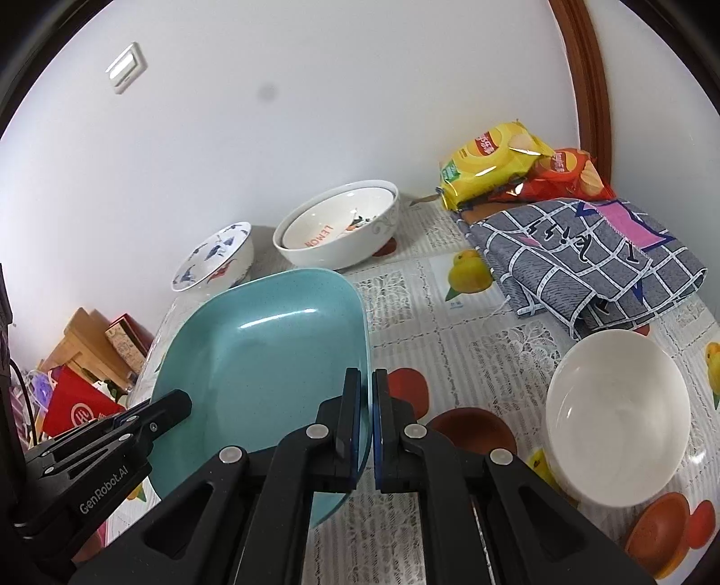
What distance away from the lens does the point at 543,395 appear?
18.3 cm

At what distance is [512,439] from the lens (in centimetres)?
14.6

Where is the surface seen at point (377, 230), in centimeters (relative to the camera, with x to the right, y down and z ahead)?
(1.4, -9.2, 32.5)

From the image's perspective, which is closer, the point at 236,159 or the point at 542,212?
the point at 542,212

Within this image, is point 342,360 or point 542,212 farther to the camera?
point 542,212

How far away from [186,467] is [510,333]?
0.893ft

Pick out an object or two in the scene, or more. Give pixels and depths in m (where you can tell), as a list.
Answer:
- teal plate [270,356]: 0.159 m
- folded grey checked cloth [584,260]: 0.219 m
- plain white bowl [616,413]

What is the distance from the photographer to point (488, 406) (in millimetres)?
196

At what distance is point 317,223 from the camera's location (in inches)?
17.72

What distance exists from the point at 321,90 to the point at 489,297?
39.7 centimetres

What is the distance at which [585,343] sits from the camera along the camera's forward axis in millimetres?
142

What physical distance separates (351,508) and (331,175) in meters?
0.472

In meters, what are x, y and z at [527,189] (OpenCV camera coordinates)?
(0.233, -0.169, 0.324)

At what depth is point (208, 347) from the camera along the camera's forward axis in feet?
0.552

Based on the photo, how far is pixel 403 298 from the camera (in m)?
0.310

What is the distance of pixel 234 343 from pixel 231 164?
0.397 meters

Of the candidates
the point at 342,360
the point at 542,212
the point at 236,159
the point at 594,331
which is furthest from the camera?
the point at 236,159

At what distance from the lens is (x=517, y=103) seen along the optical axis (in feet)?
1.120
